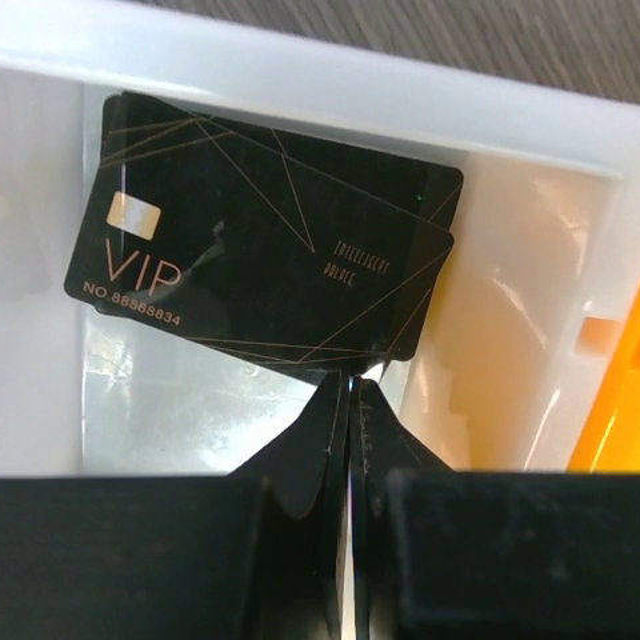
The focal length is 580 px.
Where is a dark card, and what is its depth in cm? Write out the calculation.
Location: (272, 260)
Edges: (88, 204), (432, 285)
Apparent span = √((432 − 88)² + (285 − 204)²) = 353 px
Real span ≈ 8.4 cm
Distance = focal length × real span ÷ apparent span = 580 × 8.4 ÷ 353 = 13.8 cm
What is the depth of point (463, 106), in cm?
7.8
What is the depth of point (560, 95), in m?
0.079
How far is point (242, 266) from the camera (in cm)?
14.0
